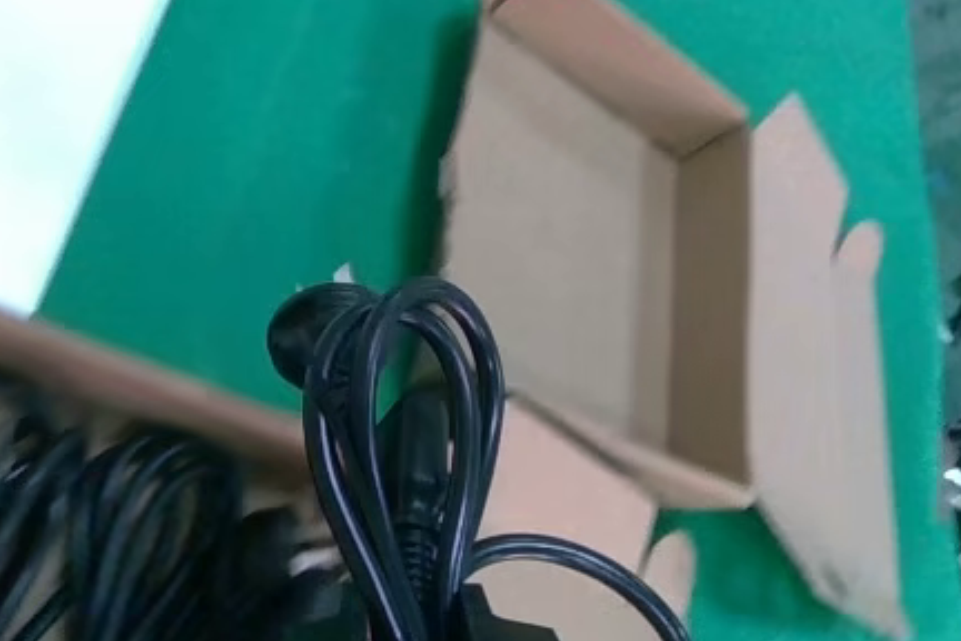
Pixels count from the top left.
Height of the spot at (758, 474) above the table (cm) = 5
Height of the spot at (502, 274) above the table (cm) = 0
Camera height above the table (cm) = 32
